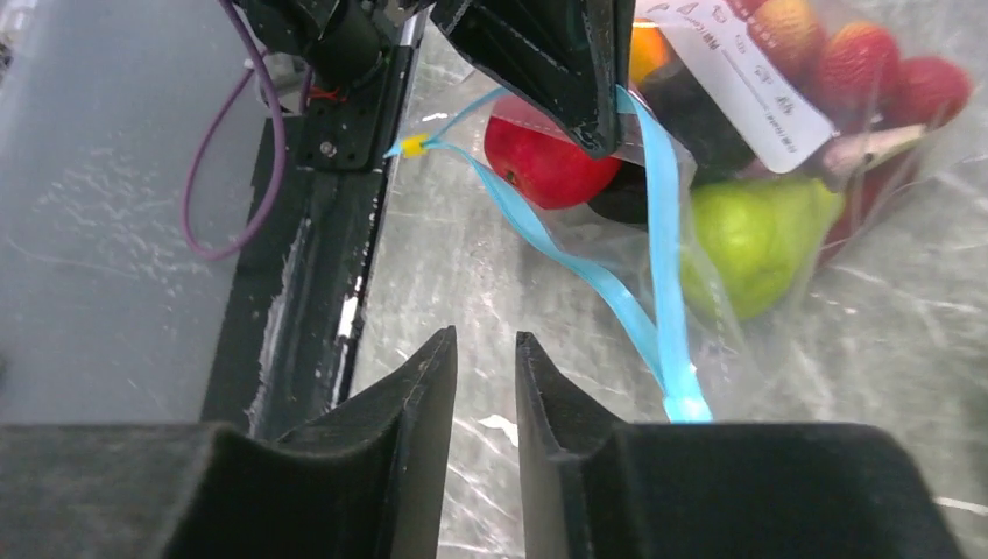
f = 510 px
Robot self-check: advance 4.5 centimetres in gripper direction; still short of the green pear? (Y/N)

Y

8.5 centimetres forward along the gripper axis — would that still leave it short of the red apple near column 547, row 168? (Y/N)

Y

Does the red apple near column 547, row 168 appear on the right-hand side relative to the gripper? (Y/N)

Y

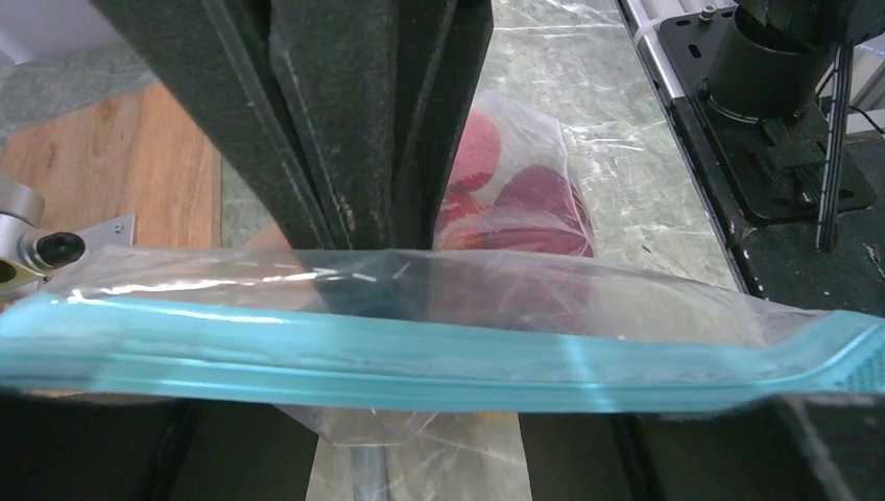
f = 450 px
Does the blue zip strip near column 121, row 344 appear on the right-hand side relative to the gripper? (Y/N)

N

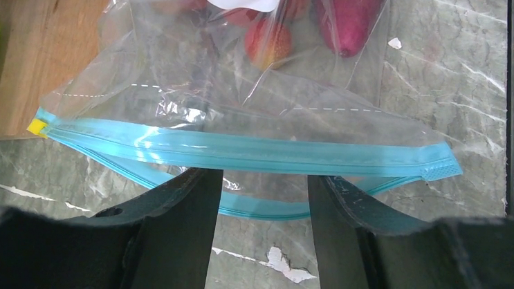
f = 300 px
Does the blue zip strip near column 205, row 148 appear on the right-hand side relative to the gripper? (Y/N)

N

